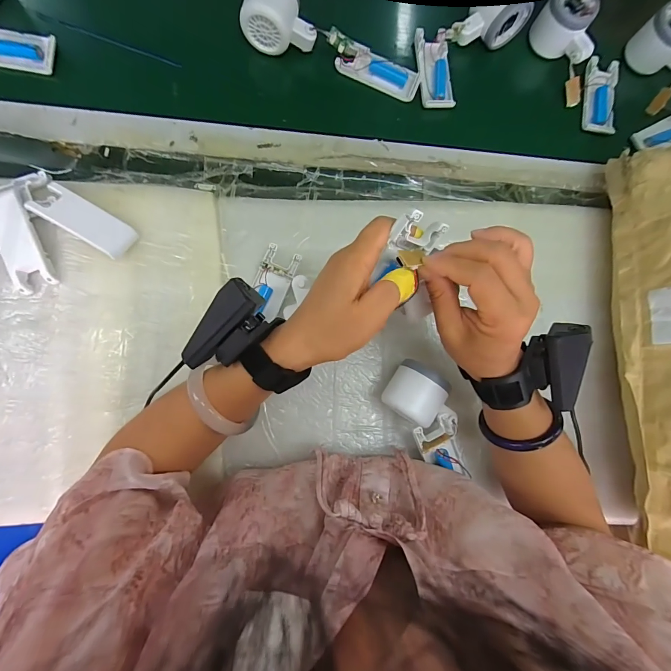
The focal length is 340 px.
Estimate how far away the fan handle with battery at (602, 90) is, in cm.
45.3
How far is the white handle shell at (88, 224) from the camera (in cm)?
35.8
